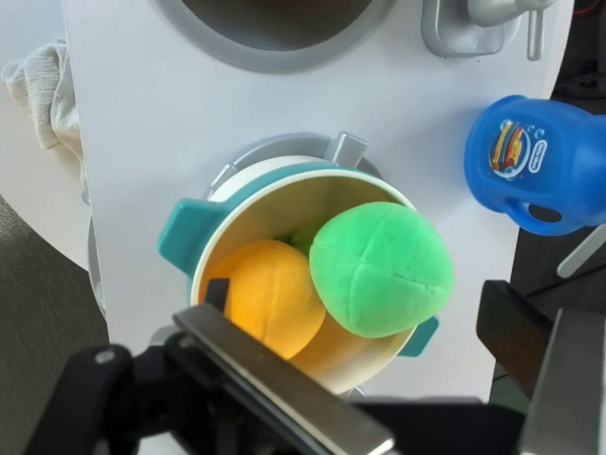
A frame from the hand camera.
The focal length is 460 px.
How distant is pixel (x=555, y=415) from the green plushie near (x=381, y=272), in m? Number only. 0.112
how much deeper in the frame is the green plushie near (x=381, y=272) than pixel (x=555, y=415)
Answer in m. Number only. 0.111
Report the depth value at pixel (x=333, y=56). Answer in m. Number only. 0.278
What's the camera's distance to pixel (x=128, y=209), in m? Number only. 0.268
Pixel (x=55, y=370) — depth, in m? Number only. 1.524
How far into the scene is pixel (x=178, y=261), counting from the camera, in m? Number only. 0.200
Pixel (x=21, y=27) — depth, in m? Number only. 0.581
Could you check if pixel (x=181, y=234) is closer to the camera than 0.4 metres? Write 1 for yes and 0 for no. 1
